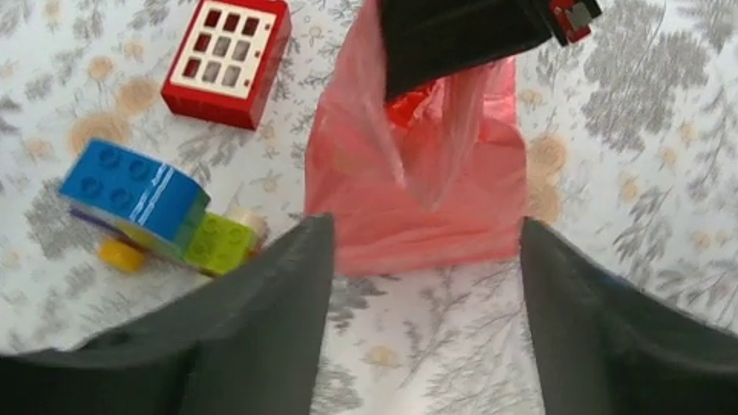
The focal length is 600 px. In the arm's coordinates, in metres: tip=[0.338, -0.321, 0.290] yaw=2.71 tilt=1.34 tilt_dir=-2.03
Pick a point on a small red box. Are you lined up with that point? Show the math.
Small red box: pixel (227, 60)
Going straight down, the gripper lands at: (383, 371)
Error right in the picture ≈ -0.120 m
Error up in the picture ≈ 0.201 m
Picture right, in the arm's axes = (cos(yaw), sin(yaw)) = (cos(2.71), sin(2.71)) = (-0.908, 0.418)
Picture up, in the arm's axes = (-sin(yaw), cos(yaw)) = (-0.418, -0.908)
Move = error right * picture right + error up * picture up = -0.120 * (-0.908, 0.418) + 0.201 * (-0.418, -0.908) = (0.025, -0.233) m
New position = tip + move = (0.338, -0.321) + (0.025, -0.233) = (0.363, -0.554) m
Length of the move = sqrt(0.025^2 + (-0.233)^2) = 0.234 m
Lined up (within 0.02 m)? 0.234 >= 0.02, so no
